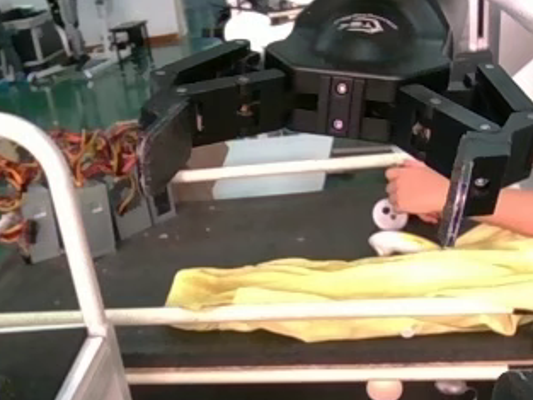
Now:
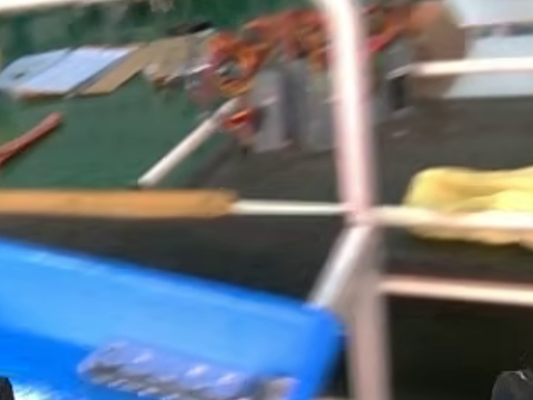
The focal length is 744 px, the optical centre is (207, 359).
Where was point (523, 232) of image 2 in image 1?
[259, 321]
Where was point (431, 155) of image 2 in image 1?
[190, 255]
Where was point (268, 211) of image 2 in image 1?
[20, 330]
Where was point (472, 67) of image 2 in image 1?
[224, 173]
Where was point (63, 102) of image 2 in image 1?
out of view
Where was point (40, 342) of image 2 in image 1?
out of view
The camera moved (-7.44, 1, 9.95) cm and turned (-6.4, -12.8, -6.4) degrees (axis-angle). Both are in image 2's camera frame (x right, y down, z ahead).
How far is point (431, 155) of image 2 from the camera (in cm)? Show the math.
In image 1: (190, 255)
Lens distortion: small
With the camera's turn undone = (190, 255) rotated by (6.4, 12.8, 6.4) degrees = (377, 173)
Disparity in x = 377 - 431 = -54 px
Pixels from centre = 377 - 207 = 170 px
Depth = (focal length · move right - pixels from centre · move ahead) / disparity = (744 · (-7.44) - 170 · 9.95) / (-54) = (-5535.36 - 1691.5) / (-54) = -7226.86 / (-54) = 133.8 cm
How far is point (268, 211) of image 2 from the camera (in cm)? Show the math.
In image 1: (20, 330)
Lens distortion: small
With the camera's turn undone = (20, 330) rotated by (6.4, 12.8, 6.4) degrees = (198, 237)
Disparity in x = 198 - 268 = -70 px
Pixels from centre = 198 - 207 = -9 px
Depth = (focal length · move right - pixels from centre · move ahead) / disparity = (744 · (-7.44) - (-9) · 9.95) / (-70) = (-5535.36 - (-89.55)) / (-70) = -5445.81 / (-70) = 77.8 cm
